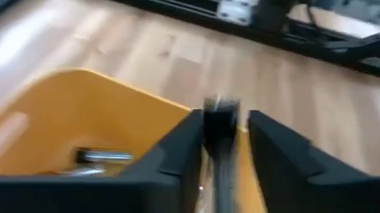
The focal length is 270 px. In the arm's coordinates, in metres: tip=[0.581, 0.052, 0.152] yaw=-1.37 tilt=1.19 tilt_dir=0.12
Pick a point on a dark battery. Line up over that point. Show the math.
Dark battery: at (222, 133)
Going straight down, the gripper lands at: (229, 123)
Gap right in the image ≈ -0.004 m
Gap up in the image ≈ -0.006 m
Image right, in the arm's axes = (cos(yaw), sin(yaw)) = (cos(-1.37), sin(-1.37)) = (0.199, -0.980)
Image up, in the arm's axes = (-sin(yaw), cos(yaw)) = (0.980, 0.199)
Move = gap right * image right + gap up * image up = -0.004 * (0.199, -0.980) + (-0.006) * (0.980, 0.199) = (-0.007, 0.003) m
New position = tip + move = (0.581, 0.052) + (-0.007, 0.003) = (0.574, 0.055) m
Length of the move = sqrt((-0.007)^2 + 0.003^2) = 0.008 m
Lined up before the move (within 0.02 m)? 0.008 < 0.02, so yes
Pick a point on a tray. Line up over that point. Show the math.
Tray: at (125, 123)
Going straight down, the gripper lands at: (229, 123)
Gap right in the image ≈ -0.060 m
Gap up in the image ≈ 0.081 m
Image right, in the arm's axes = (cos(yaw), sin(yaw)) = (cos(-1.37), sin(-1.37)) = (0.199, -0.980)
Image up, in the arm's axes = (-sin(yaw), cos(yaw)) = (0.980, 0.199)
Move = gap right * image right + gap up * image up = -0.060 * (0.199, -0.980) + 0.081 * (0.980, 0.199) = (0.067, 0.075) m
New position = tip + move = (0.581, 0.052) + (0.067, 0.075) = (0.648, 0.127) m
Length of the move = sqrt(0.067^2 + 0.075^2) = 0.101 m
Lined up before the move (within 0.02 m)? 0.101 >= 0.02, so no
